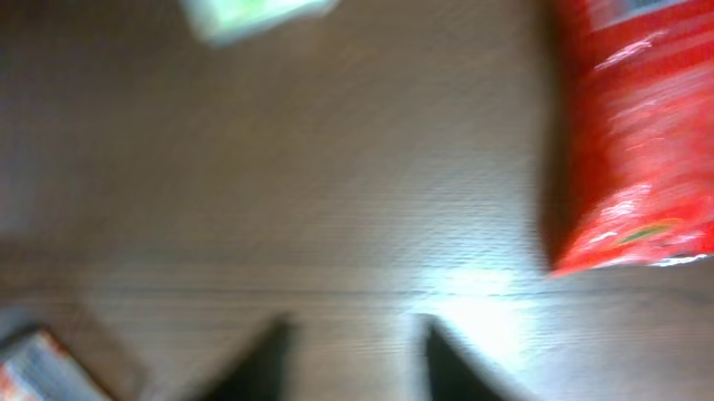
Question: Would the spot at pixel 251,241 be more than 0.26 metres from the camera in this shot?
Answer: no

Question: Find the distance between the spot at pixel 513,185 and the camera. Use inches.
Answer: 7.6 inches

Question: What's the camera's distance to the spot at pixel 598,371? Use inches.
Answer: 9.7 inches

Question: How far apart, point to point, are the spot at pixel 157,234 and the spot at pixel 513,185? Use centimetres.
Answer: 18.4 centimetres

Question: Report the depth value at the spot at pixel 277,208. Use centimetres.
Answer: 18.0 centimetres

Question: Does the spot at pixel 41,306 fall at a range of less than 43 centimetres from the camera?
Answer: yes

